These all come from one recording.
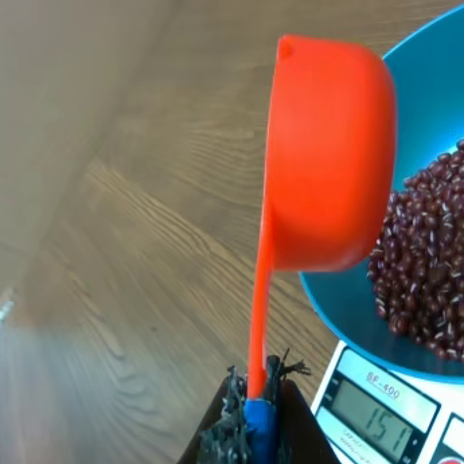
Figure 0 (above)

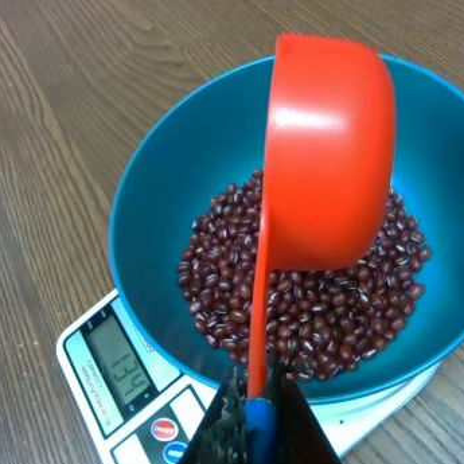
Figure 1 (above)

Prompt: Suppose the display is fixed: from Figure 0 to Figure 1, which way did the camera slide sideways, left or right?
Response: Right

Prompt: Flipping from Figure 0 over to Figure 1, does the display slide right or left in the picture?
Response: Left

